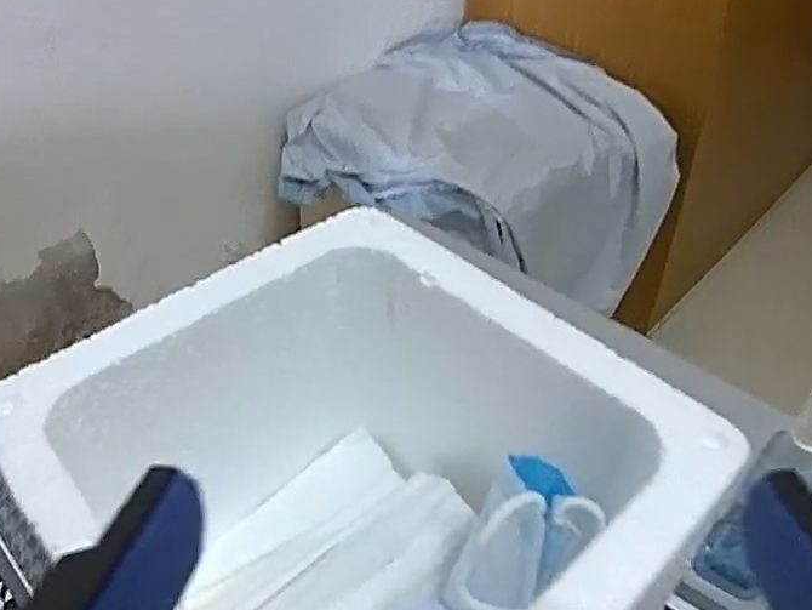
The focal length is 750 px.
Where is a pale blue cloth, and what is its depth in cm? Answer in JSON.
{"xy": [480, 132], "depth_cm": 123.9}
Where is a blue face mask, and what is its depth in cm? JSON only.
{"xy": [533, 520], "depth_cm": 21.1}
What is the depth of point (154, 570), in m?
0.091
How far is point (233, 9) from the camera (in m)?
1.131
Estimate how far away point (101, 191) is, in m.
1.093
